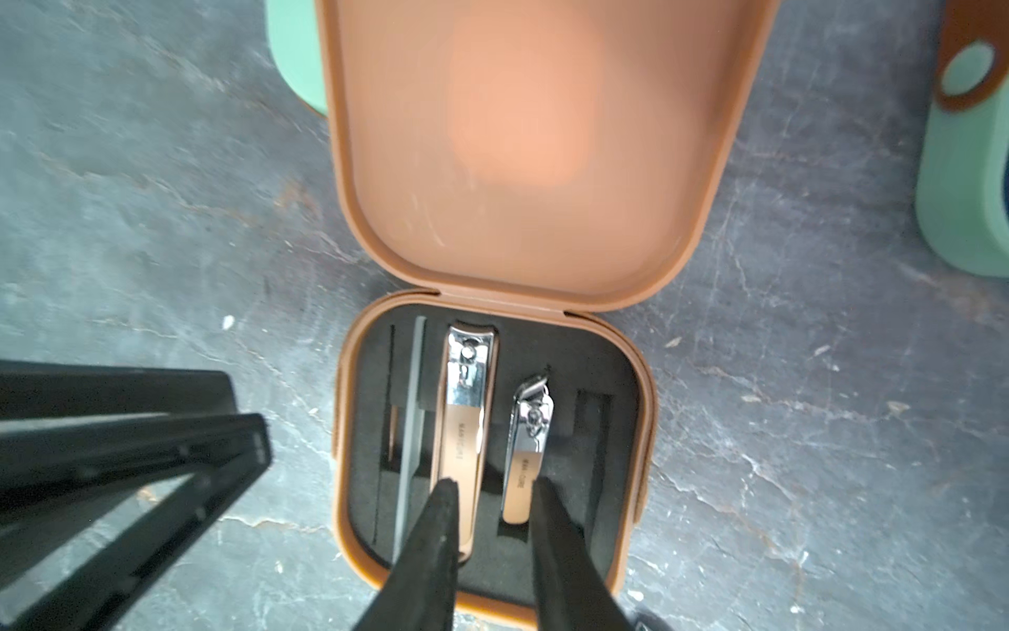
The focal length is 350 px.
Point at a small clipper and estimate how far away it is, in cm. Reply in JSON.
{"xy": [534, 404], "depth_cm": 12.5}
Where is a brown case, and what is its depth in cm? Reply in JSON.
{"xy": [534, 125], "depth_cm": 10.0}
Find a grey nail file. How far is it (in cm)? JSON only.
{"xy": [415, 417], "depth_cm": 12.9}
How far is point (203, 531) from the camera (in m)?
0.08
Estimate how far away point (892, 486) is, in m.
0.13
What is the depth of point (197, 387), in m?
0.10
